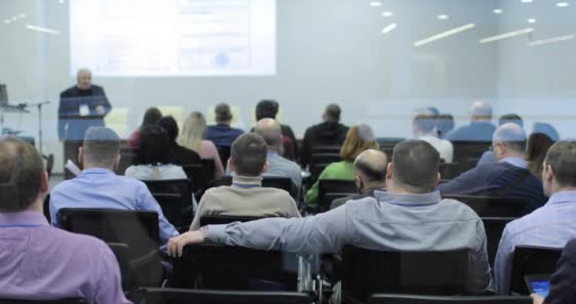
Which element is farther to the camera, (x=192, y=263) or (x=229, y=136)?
(x=229, y=136)

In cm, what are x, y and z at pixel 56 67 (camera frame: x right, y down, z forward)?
(-333, -122, 910)

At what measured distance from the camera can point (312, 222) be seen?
2.13 m

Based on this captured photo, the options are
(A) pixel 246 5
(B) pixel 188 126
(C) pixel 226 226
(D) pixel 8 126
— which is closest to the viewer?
(C) pixel 226 226

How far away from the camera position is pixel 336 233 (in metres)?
2.09

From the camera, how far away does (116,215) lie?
2794 mm

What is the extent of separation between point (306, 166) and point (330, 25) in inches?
135

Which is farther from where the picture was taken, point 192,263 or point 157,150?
point 157,150

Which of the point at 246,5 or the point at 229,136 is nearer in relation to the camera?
the point at 229,136

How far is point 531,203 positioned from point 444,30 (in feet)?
21.7

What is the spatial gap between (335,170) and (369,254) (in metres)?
2.46

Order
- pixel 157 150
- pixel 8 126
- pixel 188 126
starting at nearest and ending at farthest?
pixel 157 150, pixel 188 126, pixel 8 126

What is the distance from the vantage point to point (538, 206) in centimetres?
361

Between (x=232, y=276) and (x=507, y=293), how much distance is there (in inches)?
39.2

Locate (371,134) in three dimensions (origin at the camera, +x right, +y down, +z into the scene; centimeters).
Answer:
(60, -13, 462)

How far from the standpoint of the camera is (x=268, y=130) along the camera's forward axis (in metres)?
4.57

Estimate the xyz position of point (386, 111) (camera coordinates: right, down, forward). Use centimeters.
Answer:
(154, -64, 995)

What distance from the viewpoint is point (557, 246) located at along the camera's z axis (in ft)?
7.50

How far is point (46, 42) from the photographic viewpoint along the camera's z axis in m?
9.04

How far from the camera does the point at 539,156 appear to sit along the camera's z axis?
389cm

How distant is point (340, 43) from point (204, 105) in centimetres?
232

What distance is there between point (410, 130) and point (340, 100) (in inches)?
46.1

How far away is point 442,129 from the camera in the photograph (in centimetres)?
801
